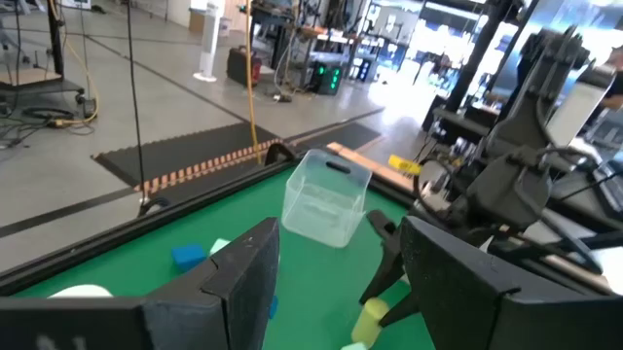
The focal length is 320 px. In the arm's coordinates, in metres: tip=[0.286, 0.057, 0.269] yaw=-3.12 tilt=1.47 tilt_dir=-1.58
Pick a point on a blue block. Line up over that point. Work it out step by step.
Blue block: at (189, 256)
Spot straight below the gripper: below the picture
Gap right in the picture ≈ -0.111 m
Gap up in the picture ≈ 0.240 m
Picture right, in the arm's axes = (cos(yaw), sin(yaw)) = (cos(-3.12), sin(-3.12)) = (-1.000, -0.022)
Picture up, in the arm's axes = (-sin(yaw), cos(yaw)) = (0.022, -1.000)
Move = gap right × picture right + gap up × picture up = -0.111 × (-1.000, -0.022) + 0.240 × (0.022, -1.000) = (0.116, -0.238) m
Target = tip + move = (0.286, 0.057) + (0.116, -0.238) = (0.402, -0.181) m
Length of the move = √(0.116² + (-0.238)²) = 0.265 m
Lined up already (within 0.02 m)? 0.265 ≥ 0.02, so no
